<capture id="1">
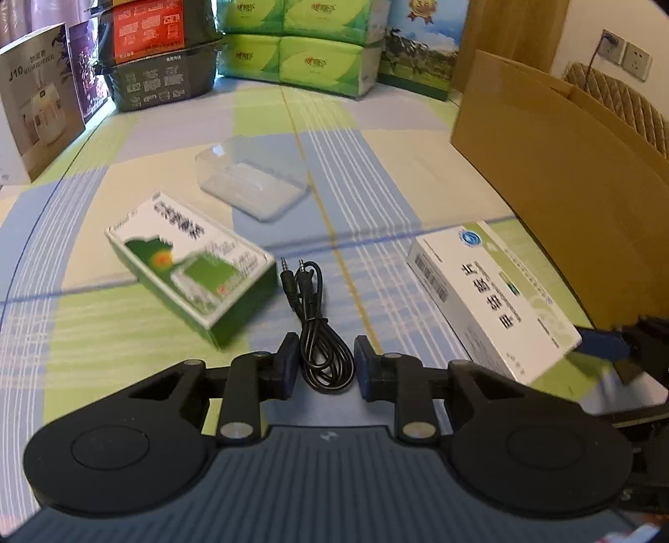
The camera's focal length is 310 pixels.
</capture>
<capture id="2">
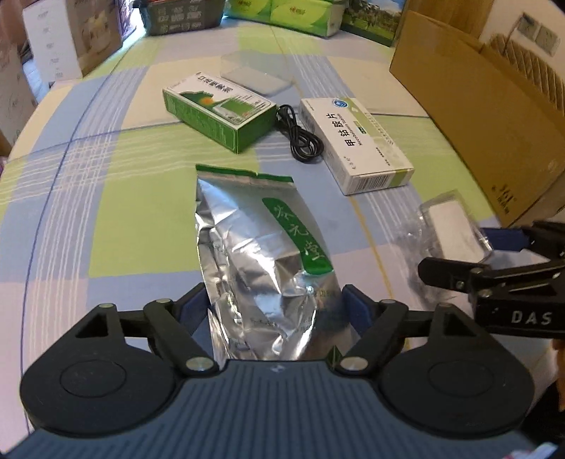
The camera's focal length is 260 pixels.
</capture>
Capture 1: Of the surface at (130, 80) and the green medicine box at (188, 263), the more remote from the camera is the surface at (130, 80).
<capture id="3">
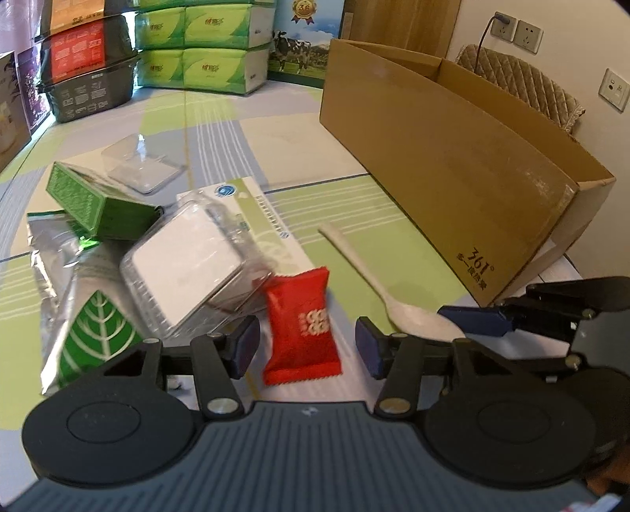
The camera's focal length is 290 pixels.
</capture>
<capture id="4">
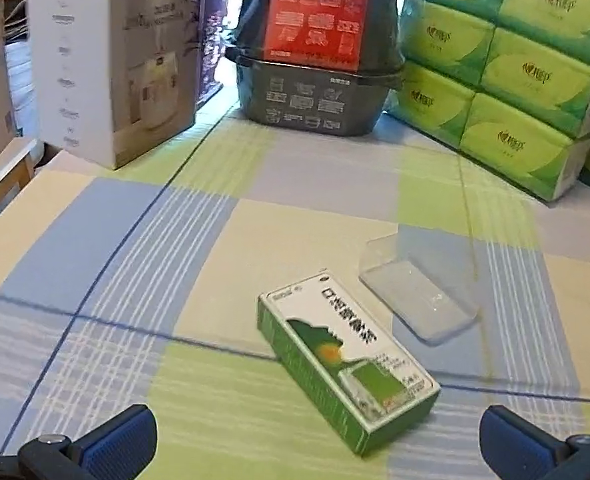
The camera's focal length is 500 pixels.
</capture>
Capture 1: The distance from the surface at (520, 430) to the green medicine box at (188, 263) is 166 mm.
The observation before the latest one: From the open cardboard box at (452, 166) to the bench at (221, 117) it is 318 mm.
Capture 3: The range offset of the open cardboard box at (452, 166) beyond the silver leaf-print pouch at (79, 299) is 77 mm.
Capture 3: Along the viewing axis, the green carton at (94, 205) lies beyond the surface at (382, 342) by 62 mm.
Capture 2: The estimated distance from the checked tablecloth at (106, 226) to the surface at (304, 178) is 171 mm.
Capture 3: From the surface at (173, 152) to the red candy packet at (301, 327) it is 267 mm.
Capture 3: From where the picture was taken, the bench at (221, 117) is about 377 mm away.
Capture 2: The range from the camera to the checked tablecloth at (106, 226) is 180 mm.
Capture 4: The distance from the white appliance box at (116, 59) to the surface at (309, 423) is 341 mm.
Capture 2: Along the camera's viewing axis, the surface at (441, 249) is 152 mm out.
